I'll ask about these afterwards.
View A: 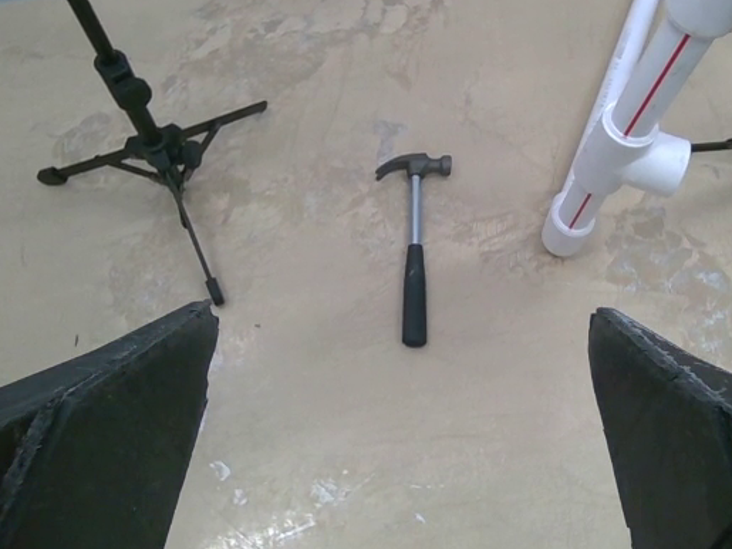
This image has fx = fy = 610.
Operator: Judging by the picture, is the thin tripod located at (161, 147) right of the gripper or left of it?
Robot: left
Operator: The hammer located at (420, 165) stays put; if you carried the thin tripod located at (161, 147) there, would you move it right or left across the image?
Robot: right
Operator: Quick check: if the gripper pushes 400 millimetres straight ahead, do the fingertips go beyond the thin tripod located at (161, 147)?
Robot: Yep
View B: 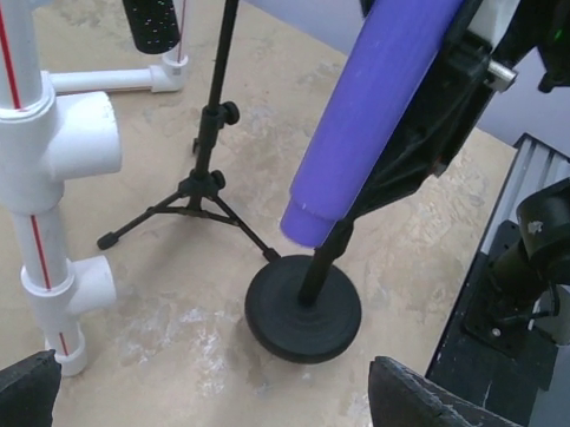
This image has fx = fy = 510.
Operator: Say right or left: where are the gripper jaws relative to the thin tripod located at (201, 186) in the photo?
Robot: right
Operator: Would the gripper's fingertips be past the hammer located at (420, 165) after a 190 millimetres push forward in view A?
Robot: Nope
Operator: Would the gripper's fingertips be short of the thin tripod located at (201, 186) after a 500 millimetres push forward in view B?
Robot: Nope
